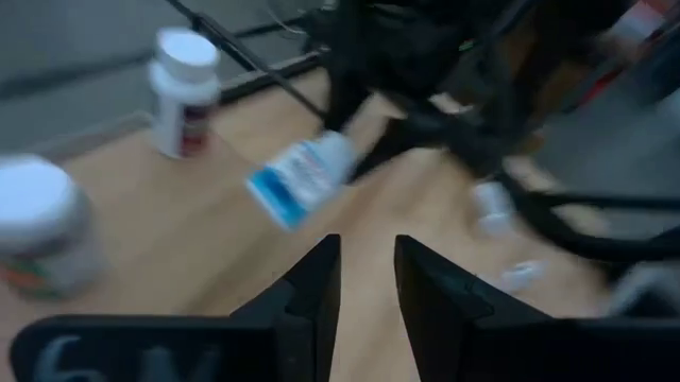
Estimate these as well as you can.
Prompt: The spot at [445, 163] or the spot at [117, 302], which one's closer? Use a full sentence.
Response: Comparing how far the spot at [117, 302] and the spot at [445, 163] are from the camera, the nearer is the spot at [117, 302].

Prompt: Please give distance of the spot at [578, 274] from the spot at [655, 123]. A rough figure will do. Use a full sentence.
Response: From the spot at [578, 274] to the spot at [655, 123] it is 531 cm.

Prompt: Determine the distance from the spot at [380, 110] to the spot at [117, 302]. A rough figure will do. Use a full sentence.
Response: The real-world distance between the spot at [380, 110] and the spot at [117, 302] is approximately 58 cm.

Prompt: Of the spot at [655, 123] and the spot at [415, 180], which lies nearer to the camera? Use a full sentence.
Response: Of the spot at [655, 123] and the spot at [415, 180], nearest the camera position is the spot at [415, 180].

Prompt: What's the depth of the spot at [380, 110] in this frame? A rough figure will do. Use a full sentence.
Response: The estimated depth of the spot at [380, 110] from the camera is 72 cm.

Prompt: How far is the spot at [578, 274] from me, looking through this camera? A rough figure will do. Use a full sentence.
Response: In camera coordinates, the spot at [578, 274] has a depth of 68 cm.

